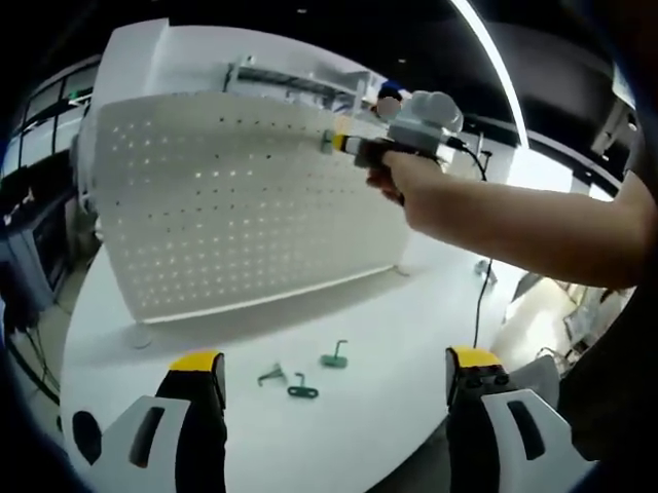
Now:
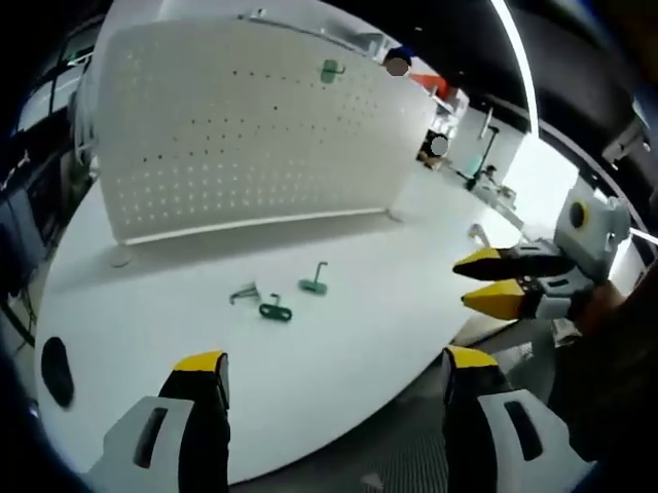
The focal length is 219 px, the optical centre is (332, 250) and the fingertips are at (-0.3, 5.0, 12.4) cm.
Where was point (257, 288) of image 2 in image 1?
[282, 369]
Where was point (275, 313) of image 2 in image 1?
[301, 393]
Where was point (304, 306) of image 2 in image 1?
[329, 383]
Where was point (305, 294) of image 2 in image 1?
[328, 370]
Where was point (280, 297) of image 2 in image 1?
[305, 376]
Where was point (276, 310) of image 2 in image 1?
[302, 390]
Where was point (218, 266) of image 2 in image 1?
[241, 347]
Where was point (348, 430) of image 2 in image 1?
[377, 483]
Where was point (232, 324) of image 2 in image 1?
[262, 405]
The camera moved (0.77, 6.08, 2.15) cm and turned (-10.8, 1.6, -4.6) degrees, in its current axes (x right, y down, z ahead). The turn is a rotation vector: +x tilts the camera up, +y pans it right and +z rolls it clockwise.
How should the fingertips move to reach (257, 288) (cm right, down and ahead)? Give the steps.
In image 1: (282, 369)
Lens distortion: too large to triangulate
Depth: about 30.5 cm
Right of the camera: about -11.0 cm
Down from the camera: about 5.4 cm
From the fingertips = (right, down, depth) - fingertips = (-11.0, 5.4, 30.5) - (-0.3, 5.0, 12.4) = (-10.7, 0.4, 18.1) cm
Would the fingertips close on that exact spot? no
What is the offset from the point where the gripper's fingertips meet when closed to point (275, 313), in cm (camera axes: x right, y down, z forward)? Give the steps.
In image 1: (301, 393)
Lens distortion: too large to triangulate
Depth: about 26.8 cm
Right of the camera: about -7.4 cm
Down from the camera: about 8.1 cm
From the fingertips = (right, down, depth) - fingertips = (-7.4, 8.1, 26.8) - (-0.3, 5.0, 12.4) = (-7.1, 3.1, 14.4) cm
Would the fingertips close on that exact spot? no
